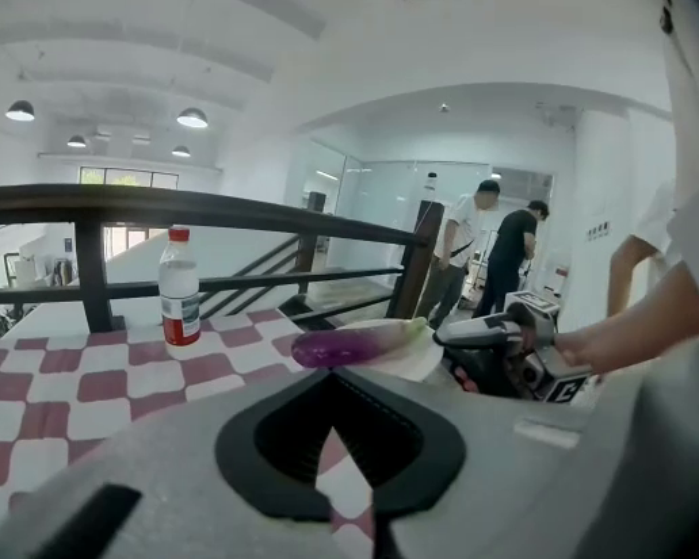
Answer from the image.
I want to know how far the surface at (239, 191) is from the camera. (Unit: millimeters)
Approx. 4154 millimeters

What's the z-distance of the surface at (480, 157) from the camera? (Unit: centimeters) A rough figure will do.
Approx. 274 centimeters

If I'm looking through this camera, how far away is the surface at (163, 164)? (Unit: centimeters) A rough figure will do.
Approx. 366 centimeters

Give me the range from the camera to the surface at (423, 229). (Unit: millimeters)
Approx. 1476 millimeters

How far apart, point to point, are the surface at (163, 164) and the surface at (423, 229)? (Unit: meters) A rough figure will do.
Approx. 6.38 meters

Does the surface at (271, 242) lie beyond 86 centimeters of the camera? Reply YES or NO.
YES

